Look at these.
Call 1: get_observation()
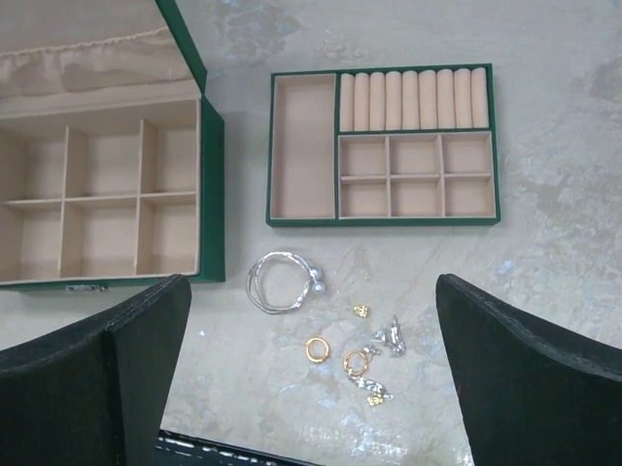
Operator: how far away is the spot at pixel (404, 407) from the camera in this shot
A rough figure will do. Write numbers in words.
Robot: Thirty-eight centimetres
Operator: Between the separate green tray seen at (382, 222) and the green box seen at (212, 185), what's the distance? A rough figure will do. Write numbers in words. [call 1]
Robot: Sixteen centimetres
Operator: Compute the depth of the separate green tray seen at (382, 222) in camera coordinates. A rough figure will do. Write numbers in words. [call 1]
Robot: Forty centimetres
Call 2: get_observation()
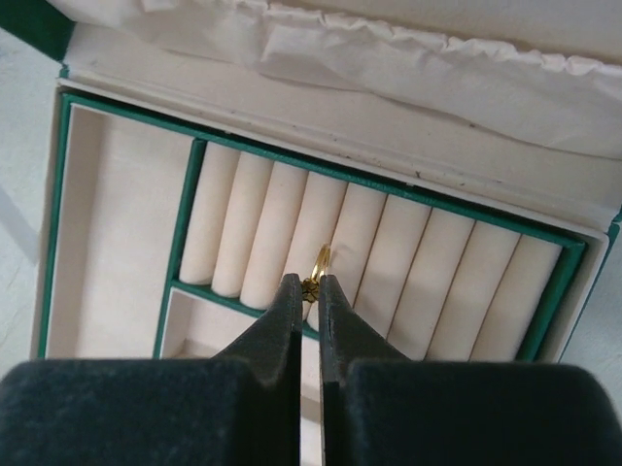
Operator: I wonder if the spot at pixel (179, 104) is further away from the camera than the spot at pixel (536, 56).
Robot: Yes
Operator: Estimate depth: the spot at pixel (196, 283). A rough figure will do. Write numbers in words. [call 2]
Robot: Nineteen centimetres
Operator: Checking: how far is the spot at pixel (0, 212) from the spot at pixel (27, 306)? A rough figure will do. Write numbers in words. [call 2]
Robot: Seven centimetres
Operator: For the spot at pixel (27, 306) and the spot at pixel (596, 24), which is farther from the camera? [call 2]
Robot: The spot at pixel (27, 306)
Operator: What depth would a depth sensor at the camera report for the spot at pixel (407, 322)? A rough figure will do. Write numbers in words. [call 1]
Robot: Thirty-nine centimetres
